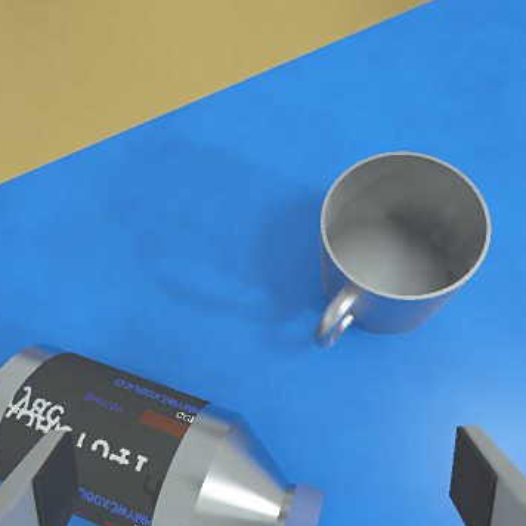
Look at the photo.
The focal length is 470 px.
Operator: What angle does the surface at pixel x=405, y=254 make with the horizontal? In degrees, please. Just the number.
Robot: 0
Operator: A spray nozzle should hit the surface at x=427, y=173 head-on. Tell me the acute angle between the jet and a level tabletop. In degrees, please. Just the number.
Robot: 0
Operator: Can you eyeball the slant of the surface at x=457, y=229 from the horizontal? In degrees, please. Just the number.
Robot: 89
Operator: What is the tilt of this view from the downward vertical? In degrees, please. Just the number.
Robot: 24
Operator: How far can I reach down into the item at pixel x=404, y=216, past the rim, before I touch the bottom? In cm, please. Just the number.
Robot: 6.3
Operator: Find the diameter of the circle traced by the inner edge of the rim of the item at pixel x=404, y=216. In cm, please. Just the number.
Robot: 7.5
